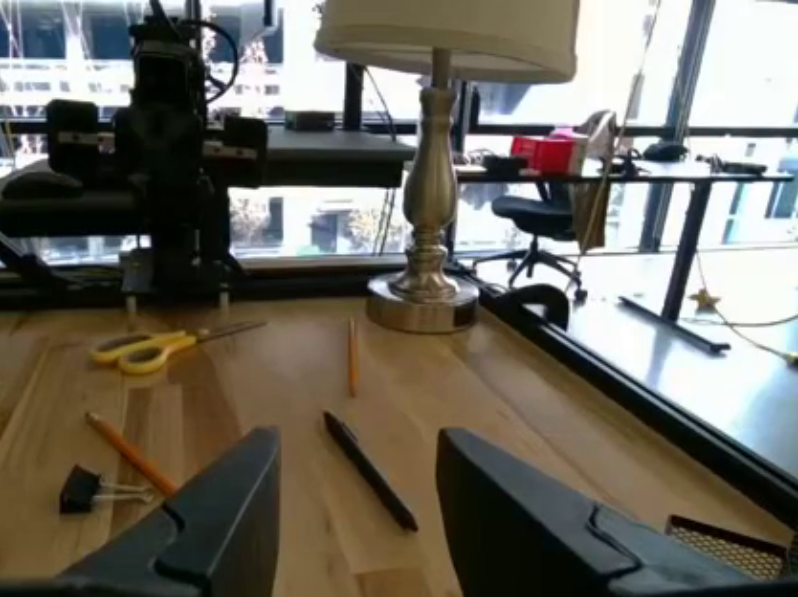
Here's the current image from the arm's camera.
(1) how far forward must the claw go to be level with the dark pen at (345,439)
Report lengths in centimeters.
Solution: The fingertips would draw even with the dark pen at (345,439) after a forward move of 29.8 cm.
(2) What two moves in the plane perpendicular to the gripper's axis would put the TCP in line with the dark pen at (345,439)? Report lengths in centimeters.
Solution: In the gripper's frame, pointing the fingers straight at the dark pen at (345,439) calls for a shift of 1.5 cm to the right and 16.4 cm down.
